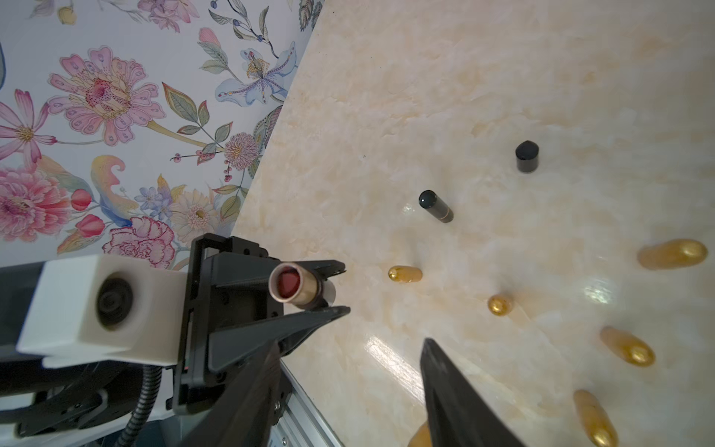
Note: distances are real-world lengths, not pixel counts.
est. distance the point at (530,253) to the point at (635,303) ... 8.2 centimetres
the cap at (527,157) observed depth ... 25.9 centimetres
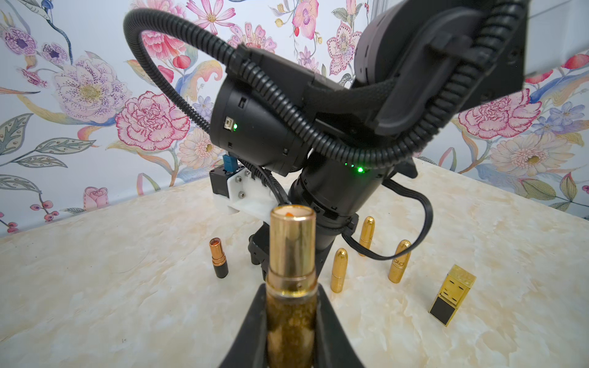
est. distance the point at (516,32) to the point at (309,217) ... 10.7 centimetres
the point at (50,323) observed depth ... 27.1 centimetres
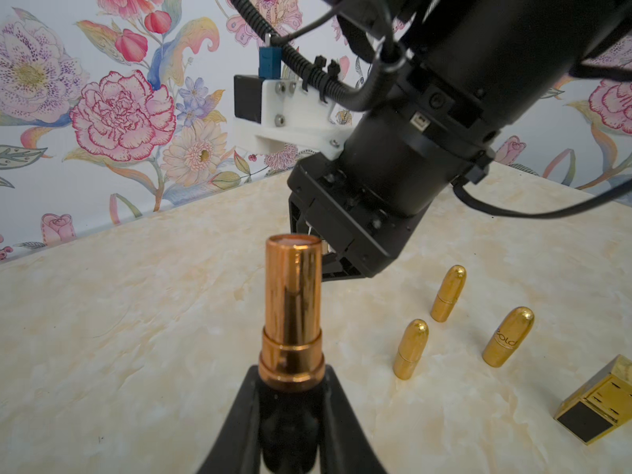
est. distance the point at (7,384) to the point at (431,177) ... 42.0 centimetres
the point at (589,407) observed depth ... 22.8 centimetres
